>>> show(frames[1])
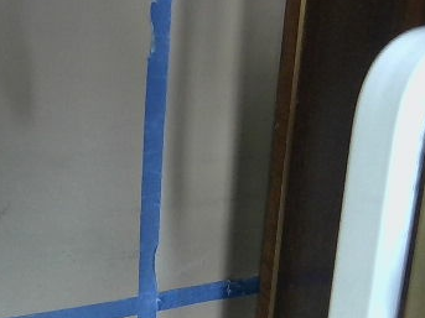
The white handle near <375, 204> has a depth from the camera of 13.7 cm.
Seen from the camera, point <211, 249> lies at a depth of 29.5 cm.
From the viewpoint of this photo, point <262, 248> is 30.6 cm away.
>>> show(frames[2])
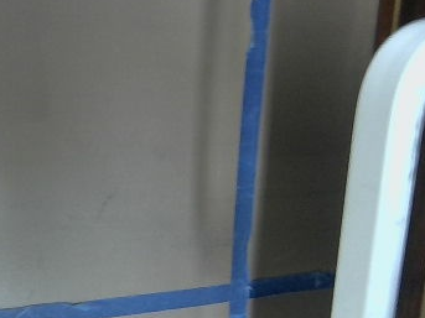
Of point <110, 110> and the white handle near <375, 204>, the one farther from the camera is point <110, 110>.
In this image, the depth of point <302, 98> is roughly 28.5 cm.
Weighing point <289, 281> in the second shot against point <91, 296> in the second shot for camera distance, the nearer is point <91, 296> in the second shot.
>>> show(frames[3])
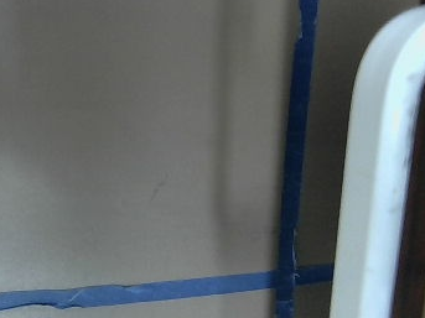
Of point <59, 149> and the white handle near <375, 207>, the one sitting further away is point <59, 149>.
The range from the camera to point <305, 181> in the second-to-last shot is 29.9 cm.
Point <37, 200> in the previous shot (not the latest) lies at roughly 24.7 cm from the camera.
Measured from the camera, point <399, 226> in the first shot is 13.6 cm away.
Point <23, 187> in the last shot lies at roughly 25.1 cm from the camera.
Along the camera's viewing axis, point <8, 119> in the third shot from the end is 23.1 cm out.
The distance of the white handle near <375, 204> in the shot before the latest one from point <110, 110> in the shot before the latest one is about 14.1 cm.
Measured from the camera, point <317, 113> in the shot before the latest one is 29.1 cm away.
